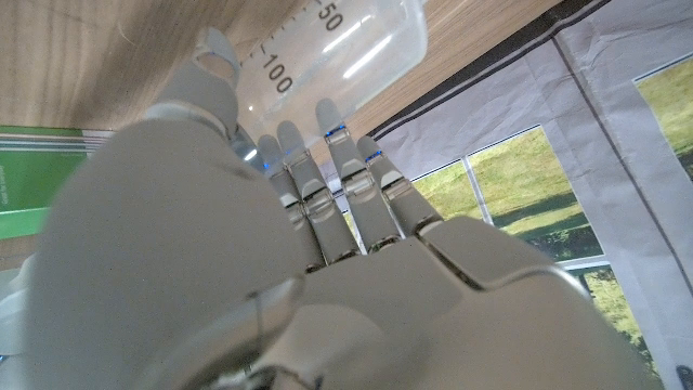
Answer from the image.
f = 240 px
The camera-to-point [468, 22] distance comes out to three hundred twenty-three millimetres.
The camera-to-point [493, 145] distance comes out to four hundred thirteen millimetres.
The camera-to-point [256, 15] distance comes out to two hundred six millimetres.
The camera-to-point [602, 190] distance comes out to three hundred thirty-three millimetres.
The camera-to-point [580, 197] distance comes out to three hundred forty-five millimetres.
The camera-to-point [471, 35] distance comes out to three hundred fifty-one millimetres.
